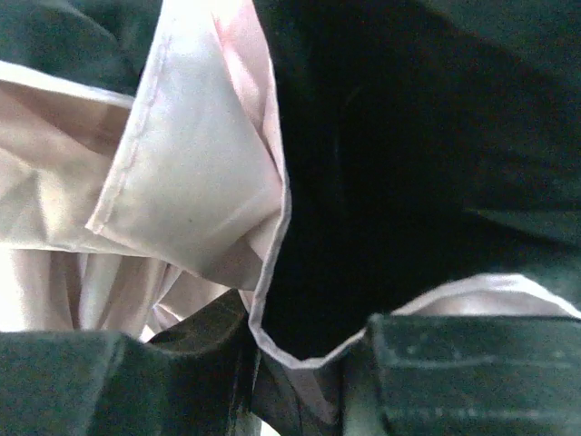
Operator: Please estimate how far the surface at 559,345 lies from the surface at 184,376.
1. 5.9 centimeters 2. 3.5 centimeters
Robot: 2.
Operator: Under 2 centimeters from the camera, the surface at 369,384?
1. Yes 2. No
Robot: 2.
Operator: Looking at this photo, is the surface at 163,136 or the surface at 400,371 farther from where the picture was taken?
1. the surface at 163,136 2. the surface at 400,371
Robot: 1.
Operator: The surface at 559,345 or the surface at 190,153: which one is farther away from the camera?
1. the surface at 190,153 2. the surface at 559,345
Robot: 1.
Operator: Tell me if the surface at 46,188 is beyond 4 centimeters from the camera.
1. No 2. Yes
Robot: 2.
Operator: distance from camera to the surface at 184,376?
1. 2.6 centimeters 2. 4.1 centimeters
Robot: 2.
